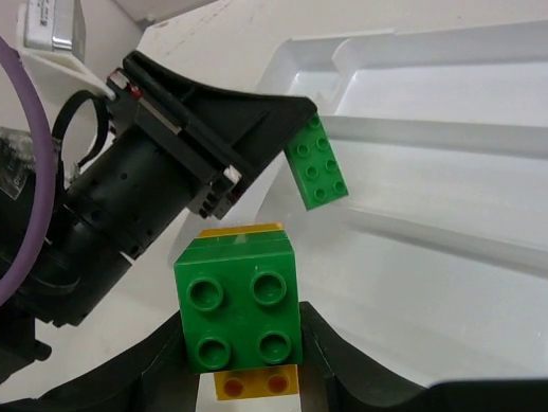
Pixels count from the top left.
<question>If arms enter from the left and right edges of the photo and the nearer arm always does the grasp, should the right arm take the white tray located at (454, 267)?</question>
<answer>yes</answer>
<question>If the camera pans steadily, which direction, left or right, makes the white tray located at (454, 267) drop out of view soonest?</question>
<answer>left</answer>
